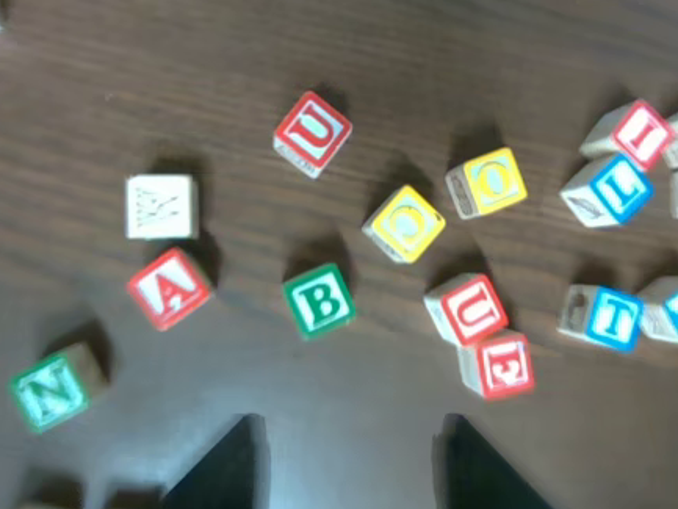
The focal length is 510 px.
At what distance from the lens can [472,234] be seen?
0.301m

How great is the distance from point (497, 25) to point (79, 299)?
28.7cm

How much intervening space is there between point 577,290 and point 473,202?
8.8 cm

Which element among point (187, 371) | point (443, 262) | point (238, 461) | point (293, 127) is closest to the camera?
point (238, 461)

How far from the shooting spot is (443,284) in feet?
0.967

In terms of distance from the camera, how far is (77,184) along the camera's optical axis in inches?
10.76

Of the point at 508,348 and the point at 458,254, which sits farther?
the point at 458,254

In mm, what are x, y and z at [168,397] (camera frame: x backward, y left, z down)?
(-277, 93, 78)

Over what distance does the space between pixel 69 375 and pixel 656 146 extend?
1.096 feet

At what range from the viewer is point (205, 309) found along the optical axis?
11.04 inches

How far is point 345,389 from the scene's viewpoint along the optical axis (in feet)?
0.951

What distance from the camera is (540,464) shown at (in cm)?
30.4

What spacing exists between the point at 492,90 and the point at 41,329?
0.944ft

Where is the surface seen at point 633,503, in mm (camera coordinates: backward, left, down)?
(-312, -186, 157)

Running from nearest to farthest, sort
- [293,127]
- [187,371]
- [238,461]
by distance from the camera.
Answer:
1. [238,461]
2. [293,127]
3. [187,371]

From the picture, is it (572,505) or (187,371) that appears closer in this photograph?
(187,371)

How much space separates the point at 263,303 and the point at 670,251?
25.8 cm

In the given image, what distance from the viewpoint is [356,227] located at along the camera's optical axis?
29.2 centimetres

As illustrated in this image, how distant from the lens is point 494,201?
0.272m

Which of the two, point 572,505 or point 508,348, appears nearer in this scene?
point 508,348

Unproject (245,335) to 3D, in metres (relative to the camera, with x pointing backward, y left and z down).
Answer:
(-0.283, 0.052, 0.045)

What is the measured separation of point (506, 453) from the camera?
30.2 centimetres

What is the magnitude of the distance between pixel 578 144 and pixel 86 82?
287 millimetres
